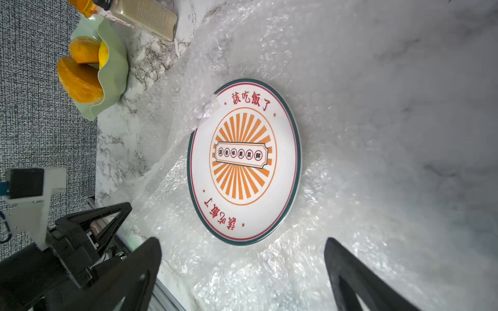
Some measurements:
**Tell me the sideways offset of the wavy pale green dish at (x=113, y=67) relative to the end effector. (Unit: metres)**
0.267 metres left

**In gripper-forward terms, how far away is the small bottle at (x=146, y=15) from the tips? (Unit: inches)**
10.2 inches

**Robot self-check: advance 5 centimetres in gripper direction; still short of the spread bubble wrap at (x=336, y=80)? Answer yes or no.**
yes

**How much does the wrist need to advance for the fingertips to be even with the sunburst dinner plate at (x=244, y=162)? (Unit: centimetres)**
13.1 centimetres

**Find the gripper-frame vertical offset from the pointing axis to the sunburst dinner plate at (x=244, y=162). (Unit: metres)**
0.023 metres down

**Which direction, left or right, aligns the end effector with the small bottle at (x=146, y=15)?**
left

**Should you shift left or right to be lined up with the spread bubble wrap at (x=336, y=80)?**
right

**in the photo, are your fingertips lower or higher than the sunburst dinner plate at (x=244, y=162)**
lower

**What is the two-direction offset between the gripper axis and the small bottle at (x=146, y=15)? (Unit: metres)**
0.151 metres left / 0.143 metres up

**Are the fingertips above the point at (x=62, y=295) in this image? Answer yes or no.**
yes

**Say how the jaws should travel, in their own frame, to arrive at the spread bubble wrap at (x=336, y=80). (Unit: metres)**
0.089 metres right / 0.070 metres up / 0.118 metres forward

